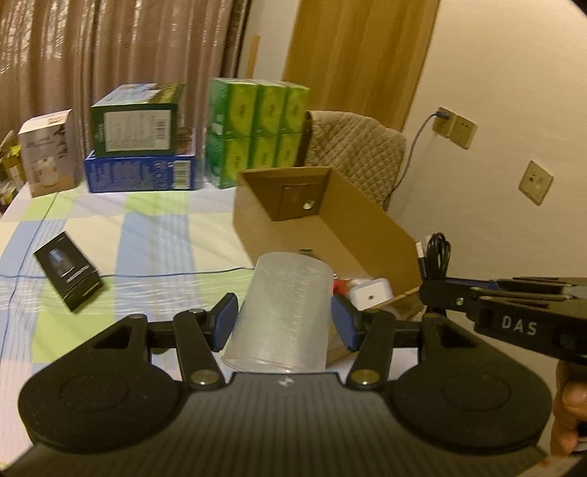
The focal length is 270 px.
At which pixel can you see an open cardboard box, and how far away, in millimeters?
(358, 219), 529 millimeters

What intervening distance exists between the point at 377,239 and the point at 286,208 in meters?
0.21

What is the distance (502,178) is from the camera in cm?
58.0

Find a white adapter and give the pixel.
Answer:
(368, 294)

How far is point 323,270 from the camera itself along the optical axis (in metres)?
0.16

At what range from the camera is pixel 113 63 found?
1065 millimetres

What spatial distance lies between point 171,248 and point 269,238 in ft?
0.67

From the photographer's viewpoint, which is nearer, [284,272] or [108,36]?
[284,272]

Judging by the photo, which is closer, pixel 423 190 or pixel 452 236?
pixel 452 236

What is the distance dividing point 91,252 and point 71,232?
0.09m

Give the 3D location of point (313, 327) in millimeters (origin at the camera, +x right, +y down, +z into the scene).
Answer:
(13, 47, 130)

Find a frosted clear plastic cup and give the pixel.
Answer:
(282, 312)

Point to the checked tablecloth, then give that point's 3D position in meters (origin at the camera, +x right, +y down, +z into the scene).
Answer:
[157, 235], at (-0.250, 0.006, 0.492)

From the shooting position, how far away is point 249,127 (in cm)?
61.3

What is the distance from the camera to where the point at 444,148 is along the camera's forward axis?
0.77 metres

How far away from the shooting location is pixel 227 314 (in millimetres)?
124

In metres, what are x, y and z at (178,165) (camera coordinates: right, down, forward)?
(-0.248, -0.154, 0.583)

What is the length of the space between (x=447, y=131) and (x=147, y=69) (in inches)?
58.68

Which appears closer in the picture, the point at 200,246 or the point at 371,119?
the point at 200,246

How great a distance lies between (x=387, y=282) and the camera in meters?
0.41

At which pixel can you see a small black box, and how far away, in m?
(68, 270), 0.324 m

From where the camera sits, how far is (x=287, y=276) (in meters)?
0.15
